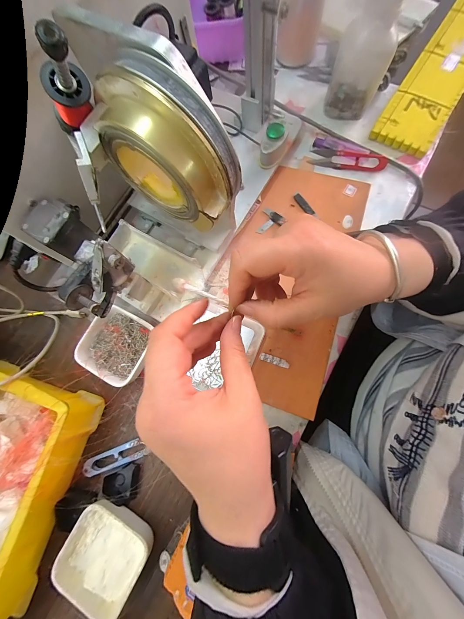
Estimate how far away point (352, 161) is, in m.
0.329
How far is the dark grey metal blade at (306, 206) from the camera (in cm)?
33.5
